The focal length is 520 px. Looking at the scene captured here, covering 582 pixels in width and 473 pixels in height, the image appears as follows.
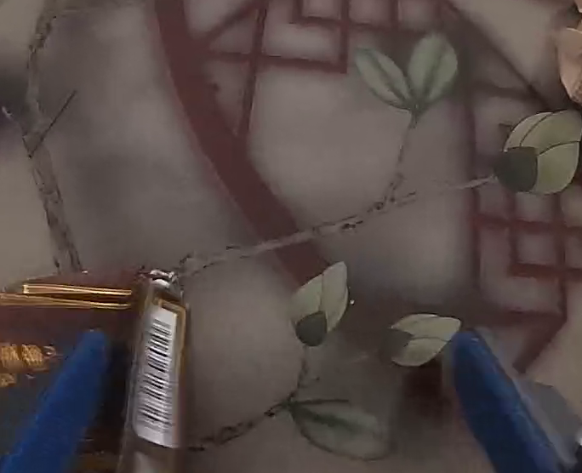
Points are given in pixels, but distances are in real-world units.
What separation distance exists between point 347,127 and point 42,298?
97 millimetres

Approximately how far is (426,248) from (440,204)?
14 millimetres

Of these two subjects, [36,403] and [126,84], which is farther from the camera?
[126,84]

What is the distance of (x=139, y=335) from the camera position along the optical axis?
0.365 ft

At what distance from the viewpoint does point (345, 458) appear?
0.409ft

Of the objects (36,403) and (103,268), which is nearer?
(36,403)

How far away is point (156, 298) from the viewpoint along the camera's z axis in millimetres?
117

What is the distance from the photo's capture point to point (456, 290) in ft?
0.45

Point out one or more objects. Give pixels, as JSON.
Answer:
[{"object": "brown cigarette pack", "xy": [43, 349]}]

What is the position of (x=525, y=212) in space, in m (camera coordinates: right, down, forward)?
(0.070, -0.006, 0.146)

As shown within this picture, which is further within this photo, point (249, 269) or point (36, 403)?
point (249, 269)

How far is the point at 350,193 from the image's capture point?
14.5 cm

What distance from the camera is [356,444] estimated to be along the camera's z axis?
0.413 feet

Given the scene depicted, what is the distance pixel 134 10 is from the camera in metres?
0.16

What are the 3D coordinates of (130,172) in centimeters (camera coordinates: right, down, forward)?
(-4.6, -1.8, 14.5)

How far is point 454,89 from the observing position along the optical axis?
0.16 meters

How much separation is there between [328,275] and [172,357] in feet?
0.16
